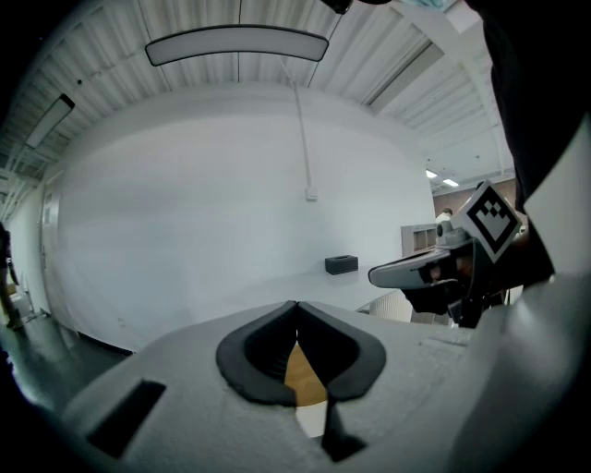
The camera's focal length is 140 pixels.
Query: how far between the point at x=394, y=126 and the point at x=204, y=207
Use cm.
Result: Around 249.9 cm, point to point.
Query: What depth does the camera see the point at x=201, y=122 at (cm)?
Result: The depth is 84.0 cm.
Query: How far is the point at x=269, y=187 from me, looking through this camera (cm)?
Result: Estimated at 97.1 cm.
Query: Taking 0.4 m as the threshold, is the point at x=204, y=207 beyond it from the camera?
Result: yes
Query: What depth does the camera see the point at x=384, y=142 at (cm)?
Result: Roughly 131.4 cm.
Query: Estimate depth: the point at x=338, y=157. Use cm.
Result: 112.6 cm from the camera.
